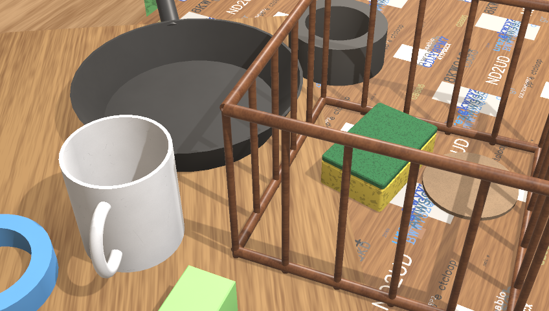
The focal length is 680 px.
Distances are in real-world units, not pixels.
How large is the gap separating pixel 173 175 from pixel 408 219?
193mm

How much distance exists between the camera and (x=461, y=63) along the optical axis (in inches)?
25.28

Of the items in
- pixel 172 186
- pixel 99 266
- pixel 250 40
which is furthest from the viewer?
pixel 250 40

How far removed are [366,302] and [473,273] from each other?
9.7cm

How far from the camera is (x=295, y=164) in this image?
2.195ft

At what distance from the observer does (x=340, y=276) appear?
21.44 inches

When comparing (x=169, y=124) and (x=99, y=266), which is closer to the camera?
(x=99, y=266)

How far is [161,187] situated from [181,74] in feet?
0.905

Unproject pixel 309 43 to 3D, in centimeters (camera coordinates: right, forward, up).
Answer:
(3.3, 63.8, 10.5)

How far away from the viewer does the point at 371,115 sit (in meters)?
0.669

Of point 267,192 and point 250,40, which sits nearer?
point 267,192

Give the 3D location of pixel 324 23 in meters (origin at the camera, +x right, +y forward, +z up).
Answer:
(0.050, 0.673, 0.131)

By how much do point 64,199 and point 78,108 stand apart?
95 millimetres

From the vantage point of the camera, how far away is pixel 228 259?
1.902 feet

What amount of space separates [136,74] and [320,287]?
0.358 m

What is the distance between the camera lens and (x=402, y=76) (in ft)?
2.558

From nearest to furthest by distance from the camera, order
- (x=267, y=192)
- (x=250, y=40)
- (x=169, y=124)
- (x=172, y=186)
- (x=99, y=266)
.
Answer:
(x=99, y=266) → (x=172, y=186) → (x=267, y=192) → (x=169, y=124) → (x=250, y=40)

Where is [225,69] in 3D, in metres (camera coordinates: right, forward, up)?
(-0.057, 0.786, 0.100)

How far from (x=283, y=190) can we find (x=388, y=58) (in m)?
0.360

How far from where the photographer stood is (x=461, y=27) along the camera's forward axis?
0.859 metres

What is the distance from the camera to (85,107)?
2.278 feet

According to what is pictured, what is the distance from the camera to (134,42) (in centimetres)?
77.5

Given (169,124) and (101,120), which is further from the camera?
(169,124)
